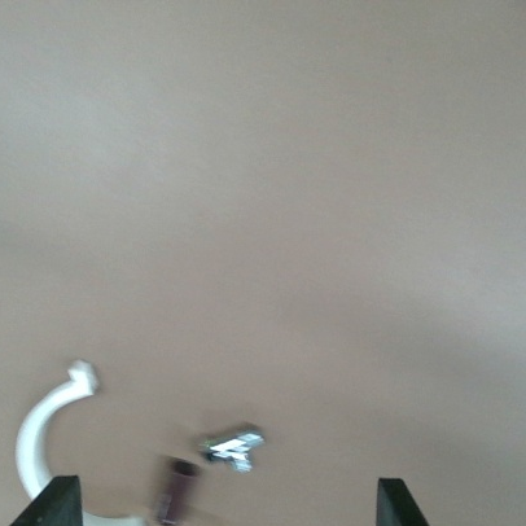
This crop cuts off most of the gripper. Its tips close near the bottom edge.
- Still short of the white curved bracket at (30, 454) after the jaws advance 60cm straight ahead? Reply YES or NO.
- NO
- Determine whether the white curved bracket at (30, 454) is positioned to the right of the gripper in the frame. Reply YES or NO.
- NO
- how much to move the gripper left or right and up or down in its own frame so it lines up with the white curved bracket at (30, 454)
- 22.0cm to the left, 10.4cm down
